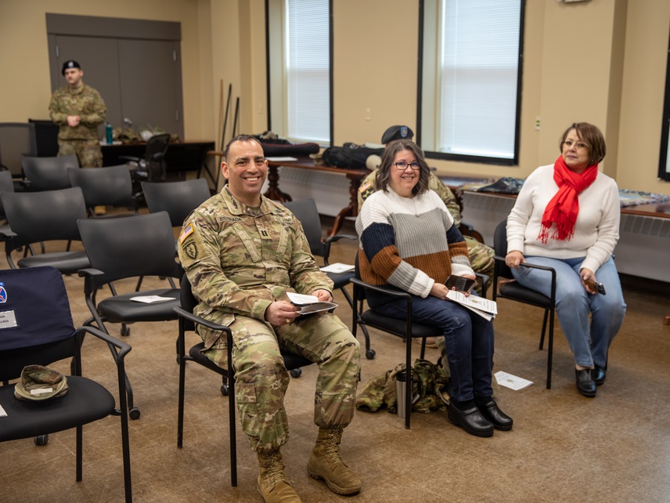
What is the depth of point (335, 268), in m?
4.02
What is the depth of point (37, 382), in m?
2.36
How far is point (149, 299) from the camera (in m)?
3.52
